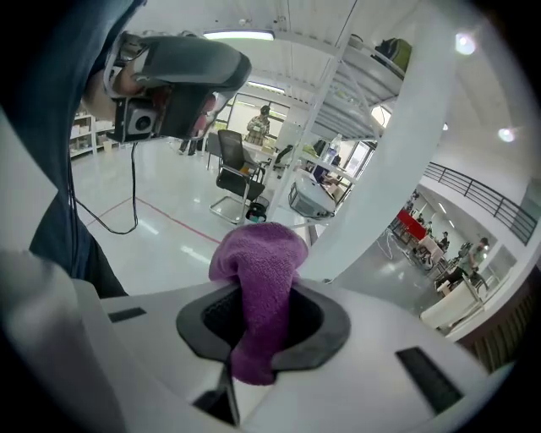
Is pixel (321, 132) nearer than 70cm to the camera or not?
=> No
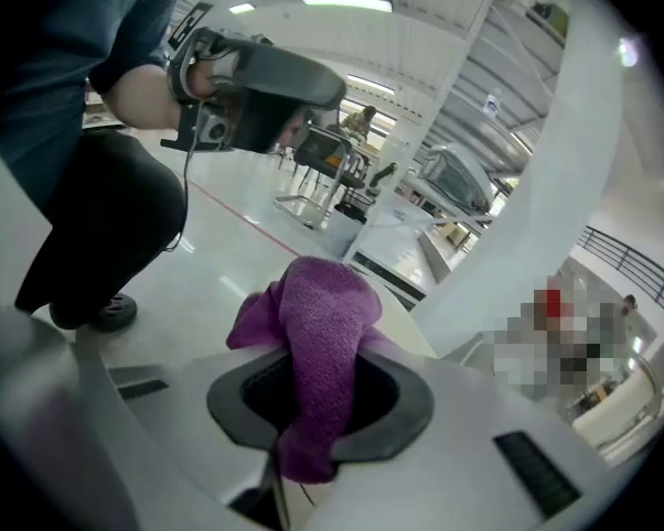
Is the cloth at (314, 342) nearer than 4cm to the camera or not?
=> No
